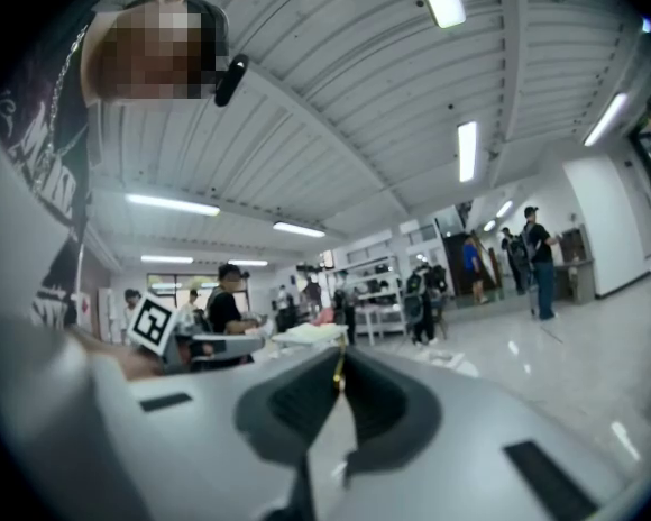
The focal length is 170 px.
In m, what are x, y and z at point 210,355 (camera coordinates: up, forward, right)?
(-0.142, 0.214, -0.178)

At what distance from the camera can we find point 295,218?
3.677 meters

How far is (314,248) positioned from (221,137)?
13.825ft

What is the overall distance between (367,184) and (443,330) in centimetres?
296.2

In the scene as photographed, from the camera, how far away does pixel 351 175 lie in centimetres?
251.7

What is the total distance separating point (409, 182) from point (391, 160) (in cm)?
84.3

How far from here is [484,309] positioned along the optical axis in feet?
8.778

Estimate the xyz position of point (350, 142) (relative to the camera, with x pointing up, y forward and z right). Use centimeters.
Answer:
(146.1, 183.9, 28.7)

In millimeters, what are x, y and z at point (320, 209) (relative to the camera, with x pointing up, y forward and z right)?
(1069, 3480, -113)

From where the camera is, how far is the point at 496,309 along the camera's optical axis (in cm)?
248.7

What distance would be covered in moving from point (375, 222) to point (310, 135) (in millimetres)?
3213

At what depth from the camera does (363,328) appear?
4188mm

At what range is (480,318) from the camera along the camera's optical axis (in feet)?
8.858

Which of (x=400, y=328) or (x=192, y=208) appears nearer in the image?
(x=192, y=208)

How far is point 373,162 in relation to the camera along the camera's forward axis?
2228mm

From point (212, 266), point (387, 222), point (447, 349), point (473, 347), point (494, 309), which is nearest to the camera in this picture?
point (473, 347)

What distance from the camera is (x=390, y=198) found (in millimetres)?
2902

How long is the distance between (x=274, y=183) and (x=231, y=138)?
37.35 inches

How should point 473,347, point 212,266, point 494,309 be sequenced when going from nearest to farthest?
point 473,347
point 494,309
point 212,266

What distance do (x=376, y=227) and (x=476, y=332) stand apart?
341.5cm

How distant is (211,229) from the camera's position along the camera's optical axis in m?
3.379

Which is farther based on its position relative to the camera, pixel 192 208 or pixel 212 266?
pixel 212 266

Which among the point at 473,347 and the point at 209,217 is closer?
the point at 473,347
